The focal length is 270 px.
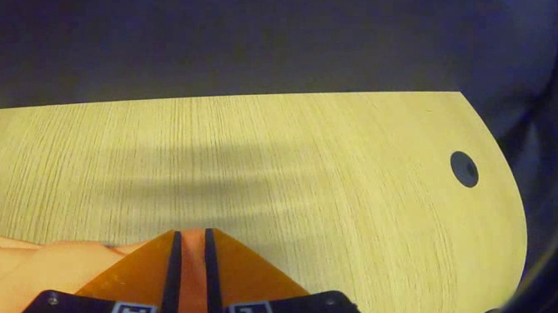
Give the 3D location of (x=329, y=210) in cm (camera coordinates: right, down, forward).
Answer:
(4.4, 5.0, 21.7)

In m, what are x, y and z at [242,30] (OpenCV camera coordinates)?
(-0.026, -0.125, 0.210)

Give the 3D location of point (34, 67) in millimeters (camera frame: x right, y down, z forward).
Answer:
(-231, -95, 164)

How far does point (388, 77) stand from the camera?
31.1cm

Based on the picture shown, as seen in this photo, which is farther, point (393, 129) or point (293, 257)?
point (393, 129)

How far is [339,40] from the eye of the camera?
24.5 cm

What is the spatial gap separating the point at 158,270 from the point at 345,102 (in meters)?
0.28

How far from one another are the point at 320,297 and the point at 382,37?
0.28m

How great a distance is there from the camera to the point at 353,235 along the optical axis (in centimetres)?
20.6

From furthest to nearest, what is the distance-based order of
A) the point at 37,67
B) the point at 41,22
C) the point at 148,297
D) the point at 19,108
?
1. the point at 19,108
2. the point at 37,67
3. the point at 41,22
4. the point at 148,297

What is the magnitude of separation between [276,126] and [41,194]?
230 mm

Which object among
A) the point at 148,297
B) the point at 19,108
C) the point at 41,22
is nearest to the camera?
the point at 148,297

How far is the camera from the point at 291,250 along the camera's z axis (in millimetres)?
189

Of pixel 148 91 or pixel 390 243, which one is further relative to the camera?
pixel 148 91

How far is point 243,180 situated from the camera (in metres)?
0.22

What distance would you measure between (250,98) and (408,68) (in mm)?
212

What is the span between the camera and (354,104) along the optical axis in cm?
30.8

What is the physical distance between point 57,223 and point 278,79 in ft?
0.85

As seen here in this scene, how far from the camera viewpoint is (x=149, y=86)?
0.773ft

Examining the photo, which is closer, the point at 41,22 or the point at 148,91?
the point at 41,22

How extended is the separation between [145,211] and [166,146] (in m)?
0.07

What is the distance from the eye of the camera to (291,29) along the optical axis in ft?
0.73

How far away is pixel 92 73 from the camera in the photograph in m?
0.20
